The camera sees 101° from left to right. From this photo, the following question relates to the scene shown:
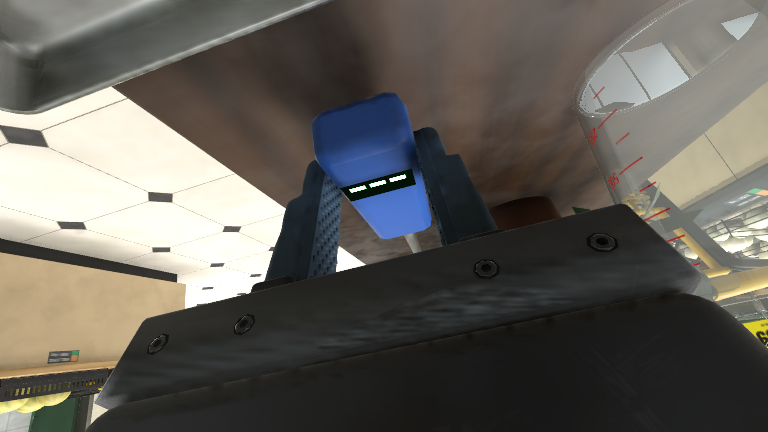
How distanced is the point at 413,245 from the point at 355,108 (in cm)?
17.6

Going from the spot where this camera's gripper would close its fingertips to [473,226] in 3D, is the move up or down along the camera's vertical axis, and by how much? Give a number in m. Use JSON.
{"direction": "down", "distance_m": 0.029}

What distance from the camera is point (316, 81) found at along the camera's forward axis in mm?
158

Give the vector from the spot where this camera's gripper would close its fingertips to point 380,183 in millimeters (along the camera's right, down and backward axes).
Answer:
(3, 11, 11)

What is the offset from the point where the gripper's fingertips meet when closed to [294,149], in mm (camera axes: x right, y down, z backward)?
(-54, -17, -54)

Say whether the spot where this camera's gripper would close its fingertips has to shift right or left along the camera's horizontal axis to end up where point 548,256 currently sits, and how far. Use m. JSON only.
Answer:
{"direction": "right", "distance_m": 0.034}

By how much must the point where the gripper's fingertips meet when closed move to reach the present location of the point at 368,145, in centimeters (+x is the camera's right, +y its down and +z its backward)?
(-0.2, 0.0, 3.4)

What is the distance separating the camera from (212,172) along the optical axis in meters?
1.651

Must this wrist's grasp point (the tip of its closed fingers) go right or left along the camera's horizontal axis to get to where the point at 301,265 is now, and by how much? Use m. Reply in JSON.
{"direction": "left", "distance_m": 0.021}

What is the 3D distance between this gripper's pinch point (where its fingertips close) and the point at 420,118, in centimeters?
6.8

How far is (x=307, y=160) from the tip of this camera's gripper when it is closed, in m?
0.084

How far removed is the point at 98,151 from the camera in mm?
1358

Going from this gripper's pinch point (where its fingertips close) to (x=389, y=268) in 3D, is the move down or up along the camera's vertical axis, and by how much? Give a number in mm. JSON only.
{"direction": "down", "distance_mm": 37}

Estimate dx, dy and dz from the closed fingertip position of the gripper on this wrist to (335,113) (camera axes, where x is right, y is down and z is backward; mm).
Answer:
(-15, -14, 28)

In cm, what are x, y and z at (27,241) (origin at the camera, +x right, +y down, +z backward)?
(-214.7, 15.4, -190.4)

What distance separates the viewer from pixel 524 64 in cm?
17.6

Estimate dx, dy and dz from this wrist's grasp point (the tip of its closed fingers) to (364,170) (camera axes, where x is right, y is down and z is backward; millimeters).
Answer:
(-4, 7, 22)

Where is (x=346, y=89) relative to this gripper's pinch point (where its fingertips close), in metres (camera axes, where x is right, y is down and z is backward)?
(-0.016, -0.041, -0.017)

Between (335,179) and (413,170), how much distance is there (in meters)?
0.034

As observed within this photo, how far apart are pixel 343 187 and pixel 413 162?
32 mm
